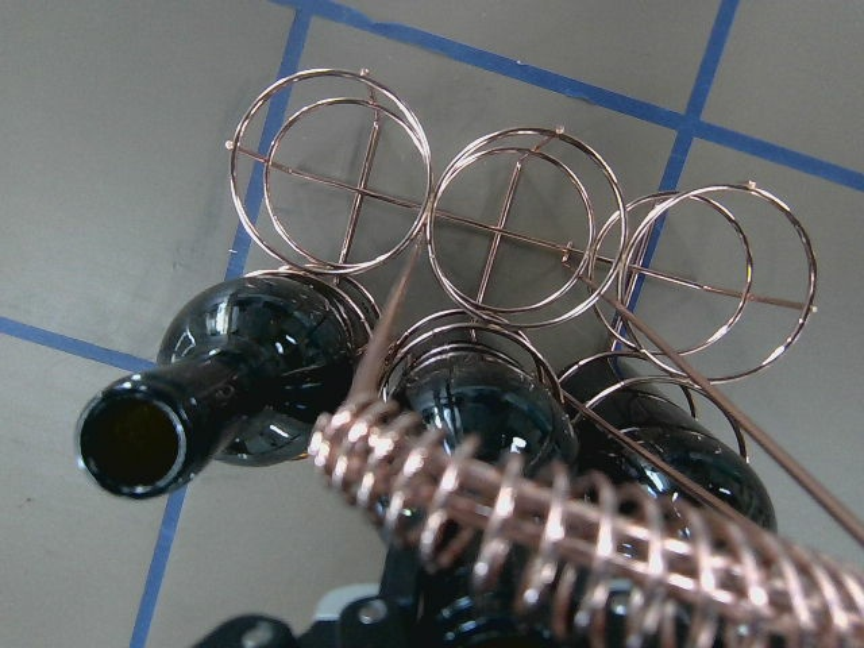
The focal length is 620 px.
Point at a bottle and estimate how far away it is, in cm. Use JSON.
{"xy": [257, 357], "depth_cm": 19.9}
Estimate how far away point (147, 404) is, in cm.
13.6
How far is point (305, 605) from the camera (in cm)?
41.7
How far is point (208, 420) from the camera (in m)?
0.144
